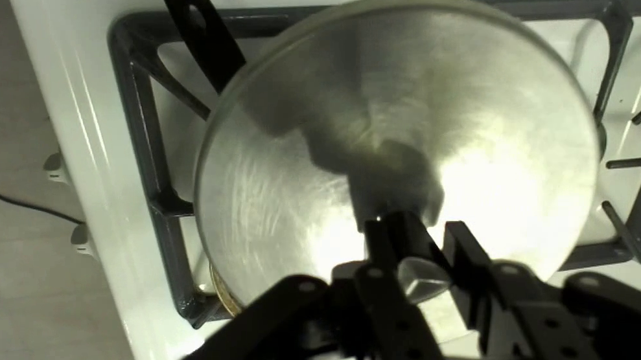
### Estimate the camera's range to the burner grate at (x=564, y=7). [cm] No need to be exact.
34 cm

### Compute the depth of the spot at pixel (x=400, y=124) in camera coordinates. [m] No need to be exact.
0.15 m

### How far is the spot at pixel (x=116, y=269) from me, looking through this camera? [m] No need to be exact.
0.38 m

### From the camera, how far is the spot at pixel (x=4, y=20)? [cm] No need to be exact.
113 cm

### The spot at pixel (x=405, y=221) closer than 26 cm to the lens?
yep

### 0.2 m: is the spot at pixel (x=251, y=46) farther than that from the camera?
yep

